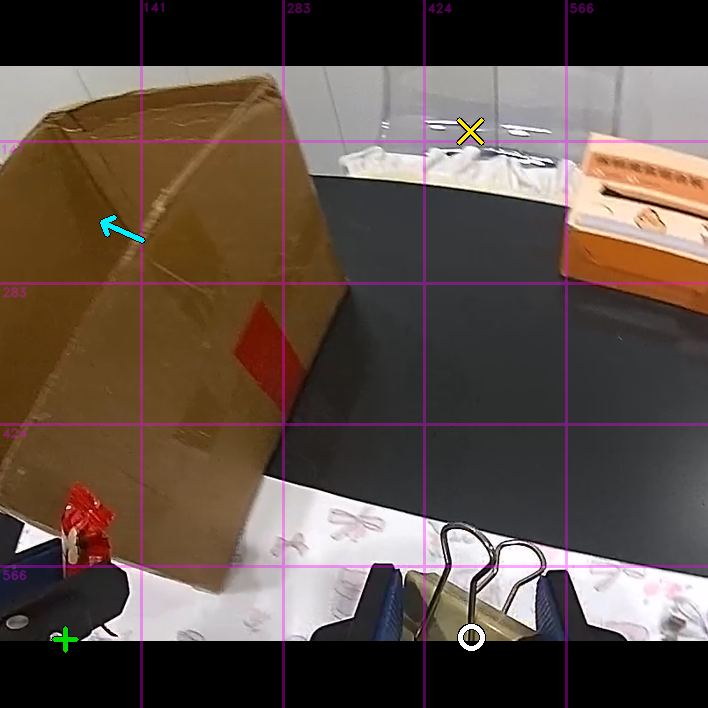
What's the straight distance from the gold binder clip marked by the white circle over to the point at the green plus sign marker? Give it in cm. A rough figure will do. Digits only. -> 11
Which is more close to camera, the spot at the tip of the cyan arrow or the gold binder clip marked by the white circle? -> gold binder clip marked by the white circle
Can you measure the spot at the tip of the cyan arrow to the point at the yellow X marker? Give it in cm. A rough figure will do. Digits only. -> 75
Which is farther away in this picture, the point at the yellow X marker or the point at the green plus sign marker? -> point at the yellow X marker
